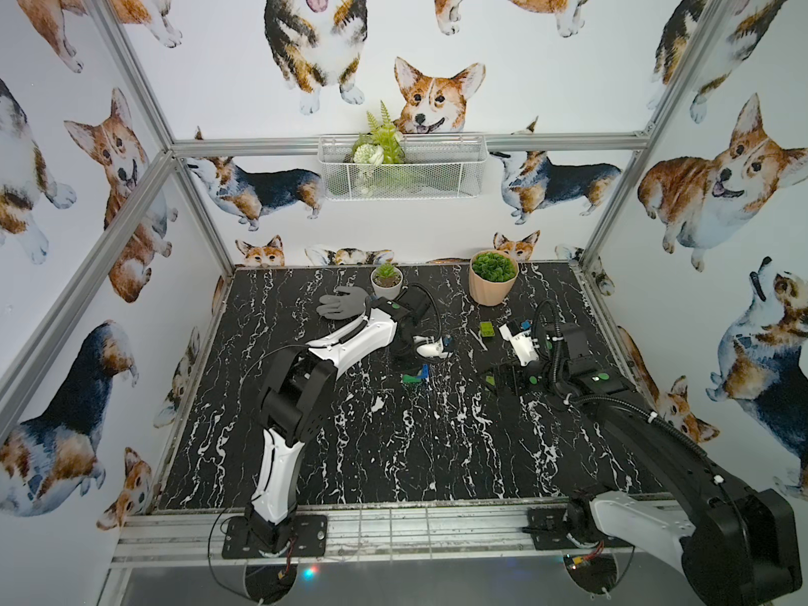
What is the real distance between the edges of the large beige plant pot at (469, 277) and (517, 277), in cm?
13.6
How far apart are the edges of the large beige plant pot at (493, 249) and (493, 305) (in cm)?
16.5
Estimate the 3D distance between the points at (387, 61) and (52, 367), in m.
0.845
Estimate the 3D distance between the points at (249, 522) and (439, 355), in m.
0.479
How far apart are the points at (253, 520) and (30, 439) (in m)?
0.358
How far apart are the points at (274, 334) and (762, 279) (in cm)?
110.1
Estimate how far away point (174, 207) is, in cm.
97.7
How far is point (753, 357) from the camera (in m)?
0.715
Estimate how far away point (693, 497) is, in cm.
44.3
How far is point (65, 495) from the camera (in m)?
0.632
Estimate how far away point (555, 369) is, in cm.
64.7
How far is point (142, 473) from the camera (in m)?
0.832
